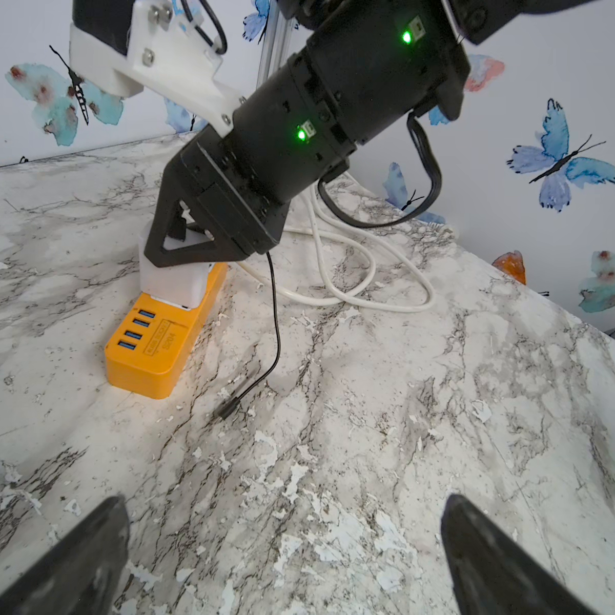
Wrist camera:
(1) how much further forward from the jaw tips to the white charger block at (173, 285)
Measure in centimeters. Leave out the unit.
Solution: 18.5
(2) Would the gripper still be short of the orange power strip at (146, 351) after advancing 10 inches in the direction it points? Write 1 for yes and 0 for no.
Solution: 0
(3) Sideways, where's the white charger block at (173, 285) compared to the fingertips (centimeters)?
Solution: left by 8.1
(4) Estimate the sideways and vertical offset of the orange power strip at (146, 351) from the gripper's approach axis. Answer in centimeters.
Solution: left by 9.4, down by 4.6
